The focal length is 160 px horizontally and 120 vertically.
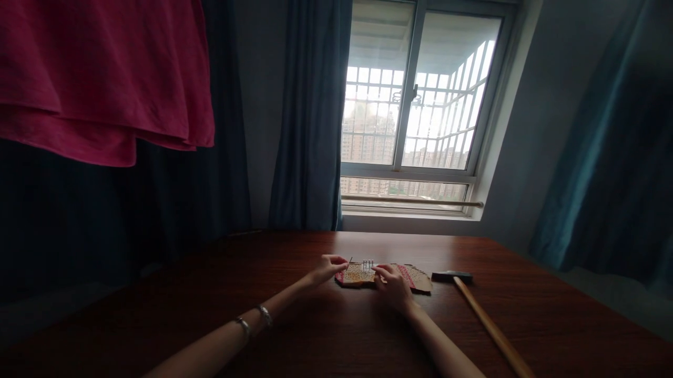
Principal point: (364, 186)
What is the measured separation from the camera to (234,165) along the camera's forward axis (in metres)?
0.772

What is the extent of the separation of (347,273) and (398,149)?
0.917 metres

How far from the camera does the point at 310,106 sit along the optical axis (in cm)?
73.6

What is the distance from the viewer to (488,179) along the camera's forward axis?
1.062 metres

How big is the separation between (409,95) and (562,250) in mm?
1470

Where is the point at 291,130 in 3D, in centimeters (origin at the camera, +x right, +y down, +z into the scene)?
(-34.3, -34.9, 76.9)

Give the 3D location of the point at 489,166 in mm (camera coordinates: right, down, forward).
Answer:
(818, -177, 1073)

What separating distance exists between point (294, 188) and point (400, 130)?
2.525ft

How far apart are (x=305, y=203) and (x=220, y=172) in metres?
0.417

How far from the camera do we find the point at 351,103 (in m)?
1.586

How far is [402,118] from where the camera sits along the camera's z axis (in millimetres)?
998

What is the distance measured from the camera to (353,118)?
161.4 centimetres

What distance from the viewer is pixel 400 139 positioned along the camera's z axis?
102.1cm

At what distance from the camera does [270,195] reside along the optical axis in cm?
94.7

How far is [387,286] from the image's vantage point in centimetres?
38.7

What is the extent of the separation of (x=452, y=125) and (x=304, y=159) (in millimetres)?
1422

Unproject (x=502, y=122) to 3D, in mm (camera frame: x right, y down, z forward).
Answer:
(835, -517, 989)
